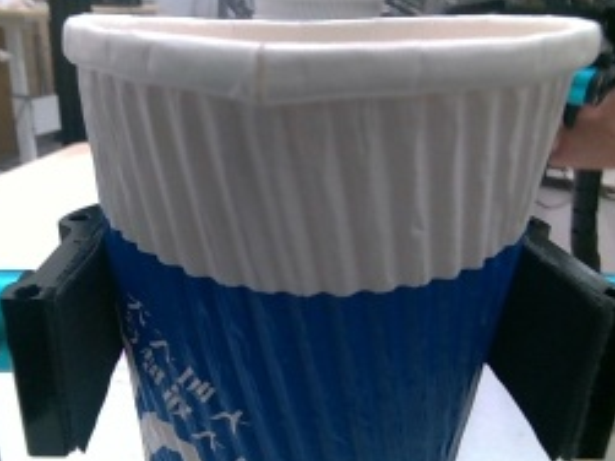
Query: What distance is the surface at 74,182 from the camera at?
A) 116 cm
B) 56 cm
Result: B)
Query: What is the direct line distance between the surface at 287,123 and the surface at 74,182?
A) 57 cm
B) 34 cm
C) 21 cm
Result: A)
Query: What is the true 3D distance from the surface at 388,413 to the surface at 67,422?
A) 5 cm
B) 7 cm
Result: A)
